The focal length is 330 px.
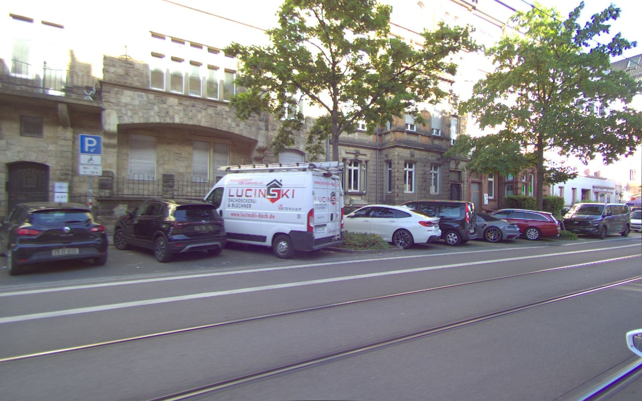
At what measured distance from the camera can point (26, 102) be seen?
12.8 meters

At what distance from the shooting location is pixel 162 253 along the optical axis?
27.3 feet

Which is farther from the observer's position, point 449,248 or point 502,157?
point 502,157

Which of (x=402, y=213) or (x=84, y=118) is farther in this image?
(x=84, y=118)

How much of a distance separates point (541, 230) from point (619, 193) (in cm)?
3802

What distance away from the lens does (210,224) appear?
8.96 m

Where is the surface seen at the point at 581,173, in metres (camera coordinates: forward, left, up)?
(36.67, -28.79, 3.19)

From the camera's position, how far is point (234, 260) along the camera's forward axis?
8784 millimetres

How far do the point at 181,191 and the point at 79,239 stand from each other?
28.0ft

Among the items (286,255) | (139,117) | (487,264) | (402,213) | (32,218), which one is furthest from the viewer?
(139,117)

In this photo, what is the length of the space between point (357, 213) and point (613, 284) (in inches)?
321

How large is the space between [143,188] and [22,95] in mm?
5119

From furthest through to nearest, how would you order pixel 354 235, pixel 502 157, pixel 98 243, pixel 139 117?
pixel 502 157, pixel 139 117, pixel 354 235, pixel 98 243

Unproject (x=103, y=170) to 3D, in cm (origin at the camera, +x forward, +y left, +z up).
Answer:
(1242, 831, 116)

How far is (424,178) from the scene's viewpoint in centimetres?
2193

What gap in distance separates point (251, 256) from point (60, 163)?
379 inches

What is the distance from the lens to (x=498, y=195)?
28555 mm

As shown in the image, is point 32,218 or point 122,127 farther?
point 122,127

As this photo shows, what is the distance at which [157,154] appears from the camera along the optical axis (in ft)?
49.7

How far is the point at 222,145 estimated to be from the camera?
16.9m

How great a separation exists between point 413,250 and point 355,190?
9959 millimetres

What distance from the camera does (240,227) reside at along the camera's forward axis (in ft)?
33.1

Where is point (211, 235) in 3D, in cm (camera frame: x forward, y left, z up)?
(883, 299, -85)
